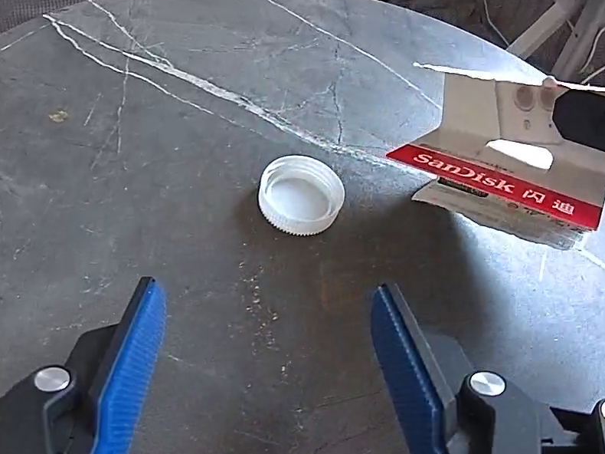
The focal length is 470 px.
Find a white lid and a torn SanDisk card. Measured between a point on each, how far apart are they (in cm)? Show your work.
White lid: at (301, 196), depth: about 18.2 cm
Torn SanDisk card: at (497, 155), depth: about 16.0 cm
Gap across the image: about 7.4 cm
Depth gap = 18.2 - 16.0 = 2.2 cm
Straight-line distance = sqrt(gap across the image^2 + depth gap^2) = sqrt(7.4^2 + 2.2^2) = 7.7 cm
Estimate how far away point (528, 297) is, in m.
0.17
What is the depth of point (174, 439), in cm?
11.6
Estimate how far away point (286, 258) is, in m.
0.16
